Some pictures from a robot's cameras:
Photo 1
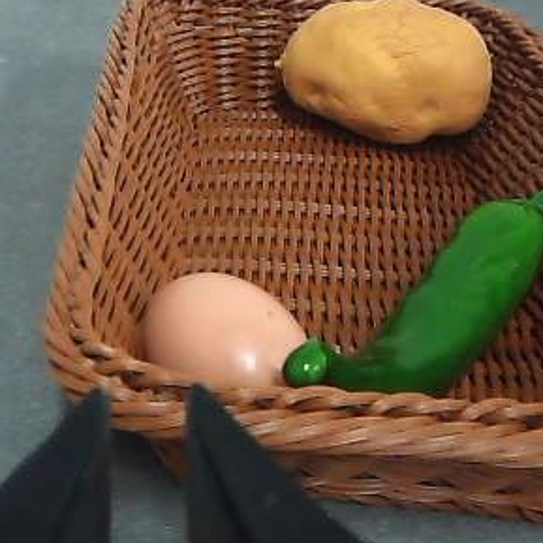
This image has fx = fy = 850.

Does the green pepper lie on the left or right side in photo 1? Right.
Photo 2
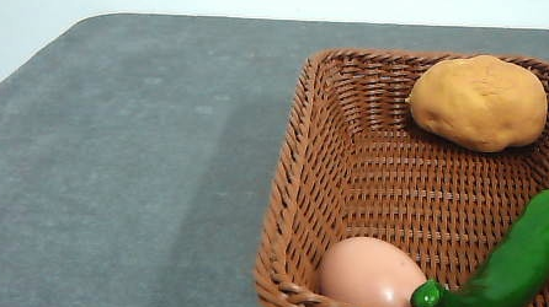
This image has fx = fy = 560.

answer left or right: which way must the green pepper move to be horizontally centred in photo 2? Left.
